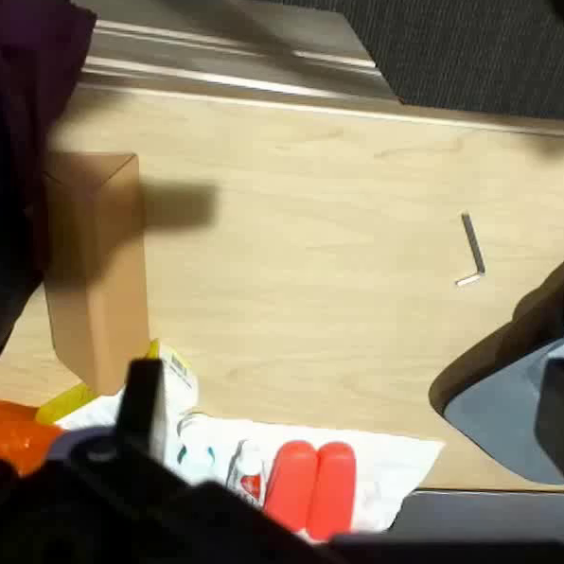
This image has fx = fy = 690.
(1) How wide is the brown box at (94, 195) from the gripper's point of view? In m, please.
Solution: Roughly 0.070 m.
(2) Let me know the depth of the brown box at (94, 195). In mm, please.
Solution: Roughly 415 mm.
